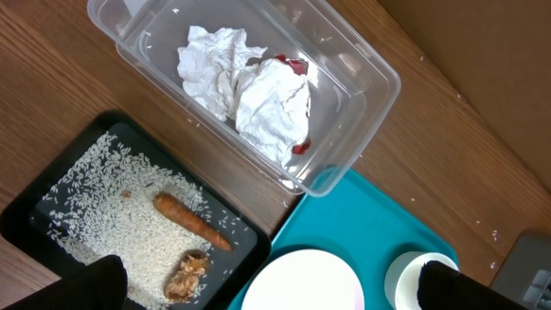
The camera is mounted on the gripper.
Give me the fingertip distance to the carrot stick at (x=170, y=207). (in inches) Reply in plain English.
It measures 12.5 inches.

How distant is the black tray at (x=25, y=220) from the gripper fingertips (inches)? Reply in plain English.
The fingertips are 15.8 inches from the black tray at (x=25, y=220).

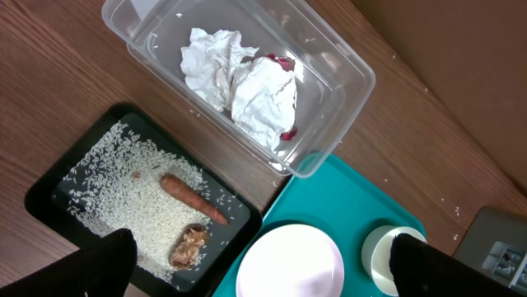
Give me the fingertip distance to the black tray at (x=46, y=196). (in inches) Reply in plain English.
It measures 15.8 inches.

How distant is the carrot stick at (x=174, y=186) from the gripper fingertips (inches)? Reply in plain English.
The fingertips are 12.5 inches from the carrot stick at (x=174, y=186).

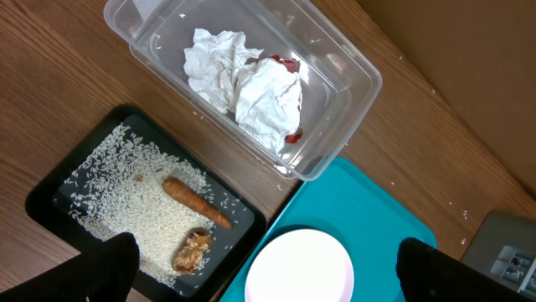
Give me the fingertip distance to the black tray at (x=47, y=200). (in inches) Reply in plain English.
It measures 15.8 inches.

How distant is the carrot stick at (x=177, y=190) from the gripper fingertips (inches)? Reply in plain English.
The fingertips are 12.5 inches from the carrot stick at (x=177, y=190).

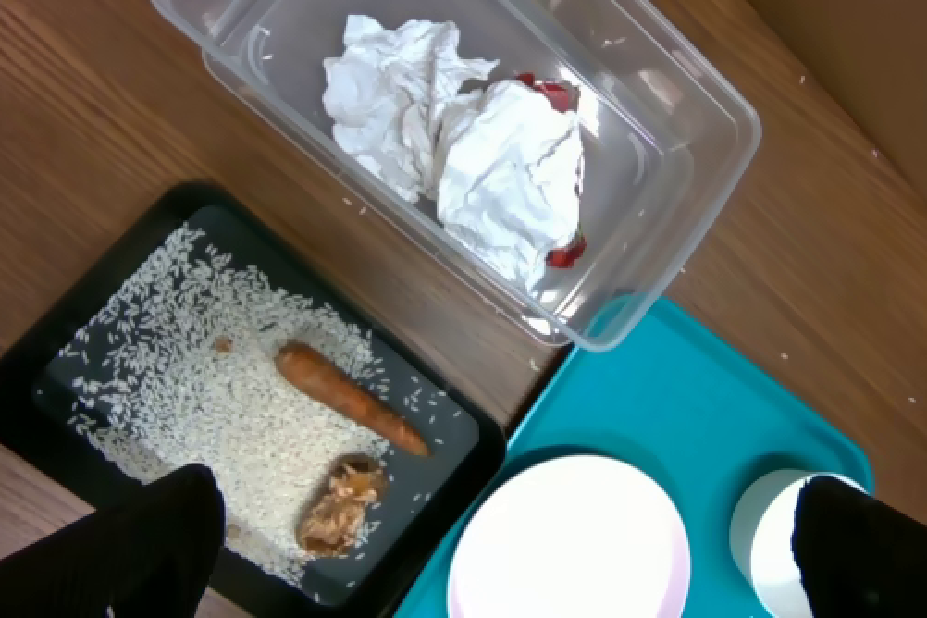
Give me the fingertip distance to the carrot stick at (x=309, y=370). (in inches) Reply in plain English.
It measures 12.4 inches.

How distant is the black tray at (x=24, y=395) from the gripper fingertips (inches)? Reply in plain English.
The fingertips are 15.8 inches from the black tray at (x=24, y=395).

